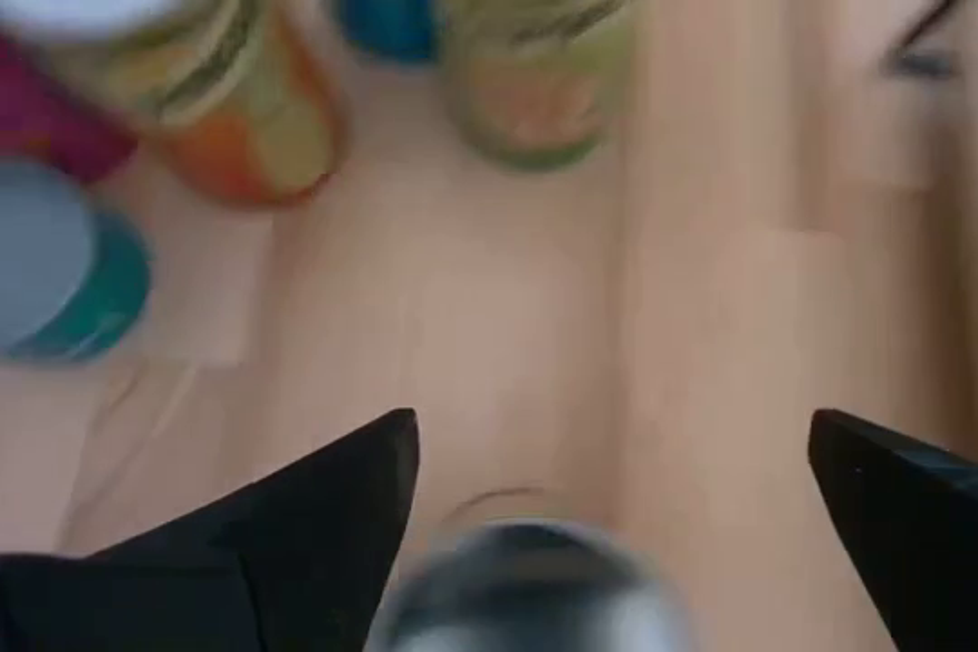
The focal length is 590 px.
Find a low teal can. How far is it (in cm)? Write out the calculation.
Location: (71, 256)
Endpoints: (71, 180), (71, 363)
Span in pixels = 363 - 180 = 183 px
True span ≈ 6.1 cm
Depth = focal length × true span / span in pixels = 590 × 6.1 / 183 = 19.7 cm
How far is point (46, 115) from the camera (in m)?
0.186
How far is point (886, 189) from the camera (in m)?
0.251
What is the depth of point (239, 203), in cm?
21.2
